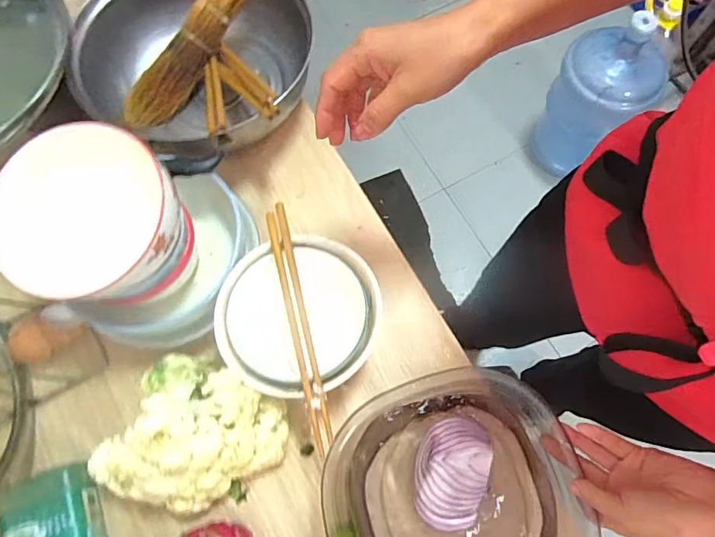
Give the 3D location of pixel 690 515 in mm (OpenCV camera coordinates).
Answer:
(232, 172, 299)

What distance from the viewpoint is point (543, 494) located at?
0.408 metres

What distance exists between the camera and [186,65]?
1.931 feet

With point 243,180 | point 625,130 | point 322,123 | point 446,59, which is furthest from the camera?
point 243,180

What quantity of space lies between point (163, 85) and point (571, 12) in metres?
0.475

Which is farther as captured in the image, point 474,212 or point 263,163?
point 474,212

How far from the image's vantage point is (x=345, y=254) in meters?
0.464

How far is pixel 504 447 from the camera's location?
451 mm

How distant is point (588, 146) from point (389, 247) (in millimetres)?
943

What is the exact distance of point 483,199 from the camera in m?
1.358

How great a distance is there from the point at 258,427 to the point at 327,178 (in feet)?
0.991

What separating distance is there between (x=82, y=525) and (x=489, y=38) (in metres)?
0.521

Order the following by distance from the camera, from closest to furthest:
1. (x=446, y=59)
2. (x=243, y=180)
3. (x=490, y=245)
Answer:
(x=446, y=59) → (x=243, y=180) → (x=490, y=245)

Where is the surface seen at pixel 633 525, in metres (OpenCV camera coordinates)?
(0.207, 0.193, 0.326)

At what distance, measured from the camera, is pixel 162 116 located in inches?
23.62

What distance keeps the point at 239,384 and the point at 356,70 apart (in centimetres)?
28.3

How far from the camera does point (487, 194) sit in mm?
1358

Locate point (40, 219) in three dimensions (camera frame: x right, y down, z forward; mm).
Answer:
(-259, -40, 420)

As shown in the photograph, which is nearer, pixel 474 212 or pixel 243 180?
pixel 243 180

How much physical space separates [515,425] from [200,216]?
16.04 inches

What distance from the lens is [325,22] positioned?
58.67 inches

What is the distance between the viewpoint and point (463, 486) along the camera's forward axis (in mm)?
401

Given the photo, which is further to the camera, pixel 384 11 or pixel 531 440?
pixel 384 11
